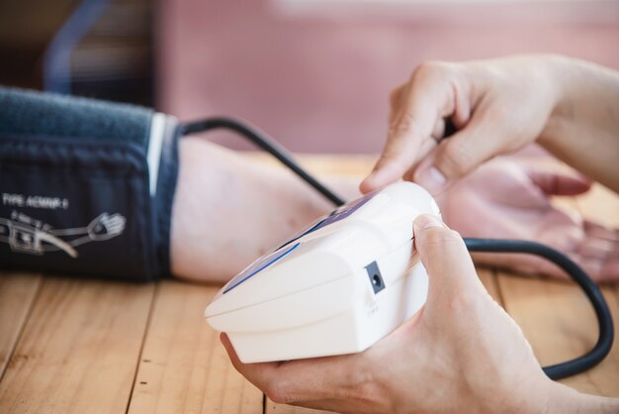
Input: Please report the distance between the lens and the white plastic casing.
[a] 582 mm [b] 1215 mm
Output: a
